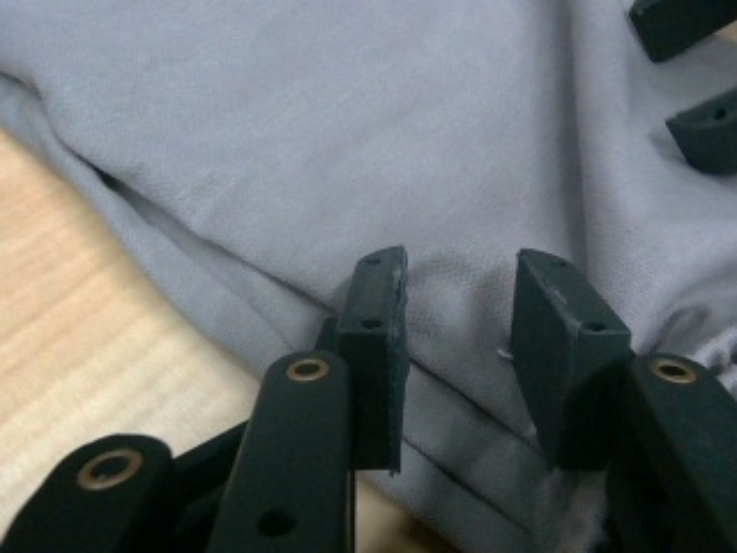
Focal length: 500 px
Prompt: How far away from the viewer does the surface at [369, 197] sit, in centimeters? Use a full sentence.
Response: The depth of the surface at [369, 197] is 11.6 cm.

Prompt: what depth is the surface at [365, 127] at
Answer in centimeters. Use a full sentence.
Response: In this image, the depth of the surface at [365, 127] is roughly 13.2 cm.

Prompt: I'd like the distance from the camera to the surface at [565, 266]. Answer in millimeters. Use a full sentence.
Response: In this image, the depth of the surface at [565, 266] is roughly 91 mm.

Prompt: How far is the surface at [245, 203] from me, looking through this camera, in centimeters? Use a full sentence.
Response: Measured from the camera, the surface at [245, 203] is 11.0 cm away.

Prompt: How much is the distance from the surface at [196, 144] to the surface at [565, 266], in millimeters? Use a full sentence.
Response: The Euclidean distance from the surface at [196, 144] to the surface at [565, 266] measures 89 mm.

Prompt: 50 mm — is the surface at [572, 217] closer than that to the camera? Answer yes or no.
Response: No.

